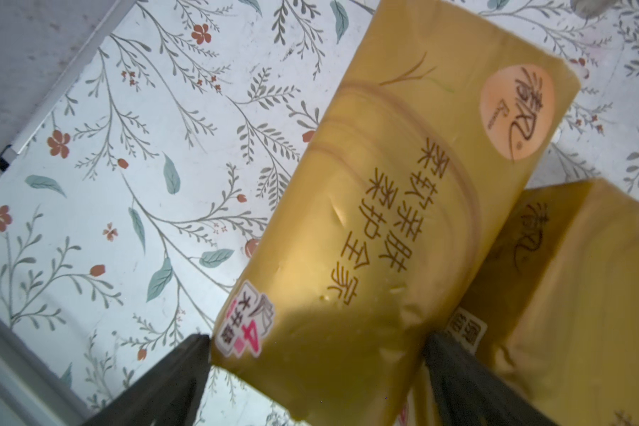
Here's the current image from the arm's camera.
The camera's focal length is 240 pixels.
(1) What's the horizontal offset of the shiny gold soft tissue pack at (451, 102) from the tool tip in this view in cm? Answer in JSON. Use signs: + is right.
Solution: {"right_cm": 4.4}
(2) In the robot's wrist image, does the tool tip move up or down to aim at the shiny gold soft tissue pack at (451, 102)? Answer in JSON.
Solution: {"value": "up"}
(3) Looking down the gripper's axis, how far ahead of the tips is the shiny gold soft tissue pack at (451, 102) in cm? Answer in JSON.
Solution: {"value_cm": 2.7}
